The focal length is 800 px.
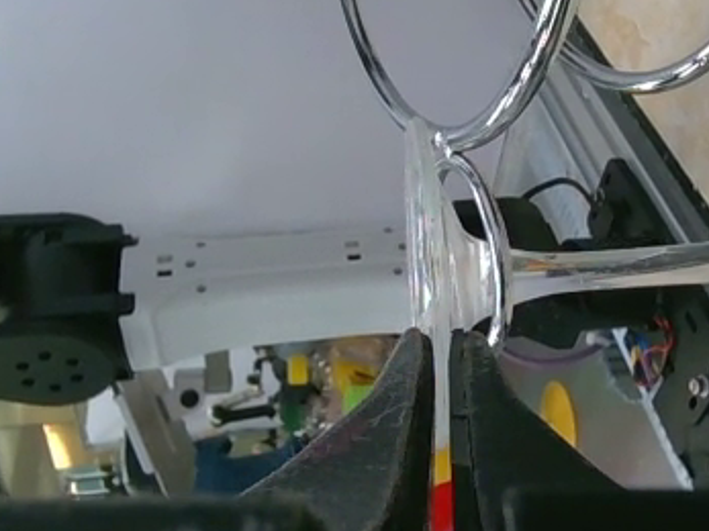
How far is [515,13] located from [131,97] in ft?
1.158

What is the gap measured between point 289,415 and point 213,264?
1.628 feet

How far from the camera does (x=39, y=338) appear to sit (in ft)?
1.405

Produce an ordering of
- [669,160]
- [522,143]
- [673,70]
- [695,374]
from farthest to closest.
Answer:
[522,143]
[669,160]
[695,374]
[673,70]

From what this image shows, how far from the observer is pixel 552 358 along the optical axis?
2.340ft

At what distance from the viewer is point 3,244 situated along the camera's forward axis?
45.8cm

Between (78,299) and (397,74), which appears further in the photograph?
(397,74)

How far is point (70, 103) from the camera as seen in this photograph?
28.73 inches

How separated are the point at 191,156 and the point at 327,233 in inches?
12.95

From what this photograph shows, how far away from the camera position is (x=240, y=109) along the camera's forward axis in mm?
757

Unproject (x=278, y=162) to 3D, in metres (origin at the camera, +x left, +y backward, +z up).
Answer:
(0.073, -0.807, 0.102)

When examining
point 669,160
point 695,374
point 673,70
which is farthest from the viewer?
point 669,160

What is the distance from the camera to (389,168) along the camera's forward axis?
32.78 inches

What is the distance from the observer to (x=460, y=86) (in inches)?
30.42

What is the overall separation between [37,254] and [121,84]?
30.9 cm

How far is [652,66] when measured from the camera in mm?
527

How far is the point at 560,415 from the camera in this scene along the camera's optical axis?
69.7 cm

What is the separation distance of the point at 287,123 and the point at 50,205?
23.7 centimetres

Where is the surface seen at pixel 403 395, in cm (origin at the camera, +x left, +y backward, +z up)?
(-0.7, -10.7, -1.7)

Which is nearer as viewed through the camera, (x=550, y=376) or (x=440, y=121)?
(x=550, y=376)

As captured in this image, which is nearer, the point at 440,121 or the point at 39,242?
the point at 39,242

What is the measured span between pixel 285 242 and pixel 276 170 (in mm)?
338

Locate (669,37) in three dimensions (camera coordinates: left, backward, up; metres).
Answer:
(-0.209, -0.504, 0.152)
